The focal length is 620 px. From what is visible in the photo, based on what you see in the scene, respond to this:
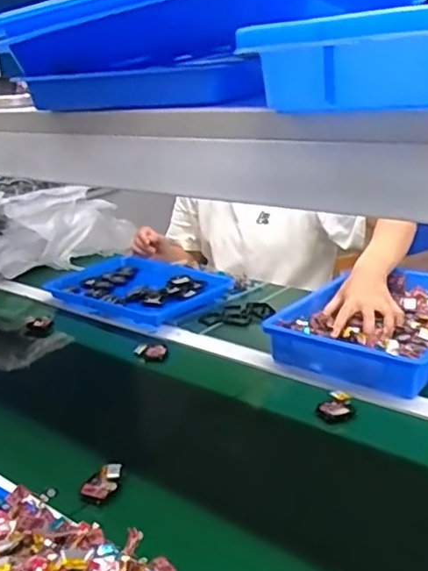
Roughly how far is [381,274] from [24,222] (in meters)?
0.74

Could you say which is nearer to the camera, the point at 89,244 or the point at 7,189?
the point at 7,189

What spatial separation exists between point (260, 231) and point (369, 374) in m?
0.52

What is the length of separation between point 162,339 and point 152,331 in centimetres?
3.6

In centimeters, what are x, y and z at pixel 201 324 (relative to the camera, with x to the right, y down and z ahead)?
(-2.3, 6.9, 109.3)

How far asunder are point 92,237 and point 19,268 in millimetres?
204

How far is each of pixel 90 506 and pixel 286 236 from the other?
79.8cm

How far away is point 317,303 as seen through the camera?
3.358ft

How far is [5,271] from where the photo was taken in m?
1.31

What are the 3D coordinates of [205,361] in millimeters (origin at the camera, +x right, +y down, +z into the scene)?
(-14, 121, 986)

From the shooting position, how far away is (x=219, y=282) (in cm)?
118.2

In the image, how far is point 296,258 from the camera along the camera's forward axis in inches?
52.71

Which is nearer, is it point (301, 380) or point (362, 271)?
point (301, 380)

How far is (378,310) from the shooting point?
958 mm

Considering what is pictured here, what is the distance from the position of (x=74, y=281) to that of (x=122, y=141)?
849 millimetres

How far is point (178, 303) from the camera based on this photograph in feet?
3.60

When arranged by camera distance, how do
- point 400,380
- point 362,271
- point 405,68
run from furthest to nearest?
point 362,271, point 400,380, point 405,68

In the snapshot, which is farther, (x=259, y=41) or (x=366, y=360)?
(x=366, y=360)

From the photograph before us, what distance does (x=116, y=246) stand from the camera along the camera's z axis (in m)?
1.52

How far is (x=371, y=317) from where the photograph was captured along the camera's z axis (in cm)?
95.8

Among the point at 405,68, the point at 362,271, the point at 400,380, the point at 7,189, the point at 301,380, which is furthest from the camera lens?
the point at 7,189

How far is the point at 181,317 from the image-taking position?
1070 mm

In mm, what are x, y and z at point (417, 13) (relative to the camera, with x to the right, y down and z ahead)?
(88, -118, 278)
